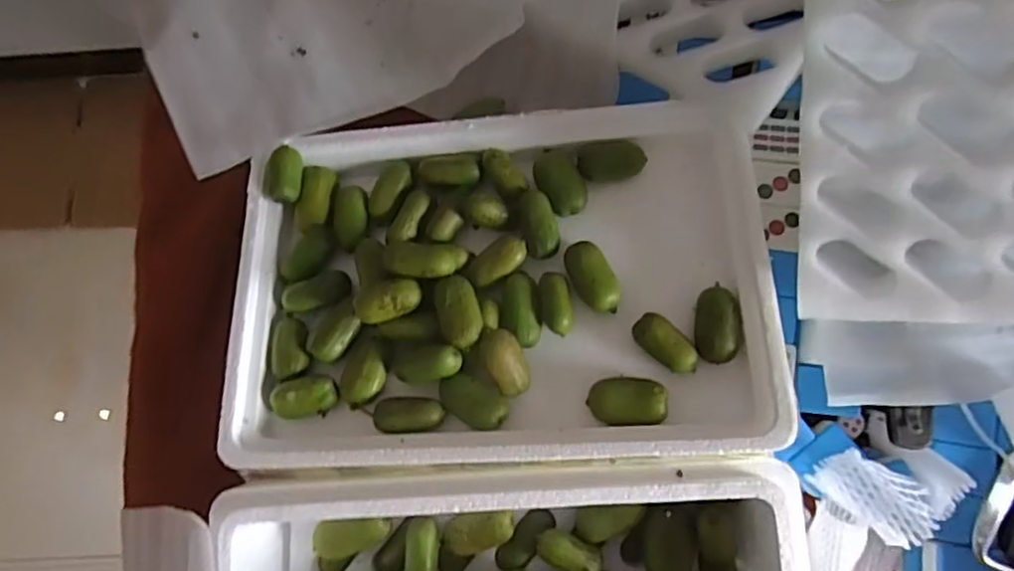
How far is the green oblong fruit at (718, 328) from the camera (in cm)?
40.5
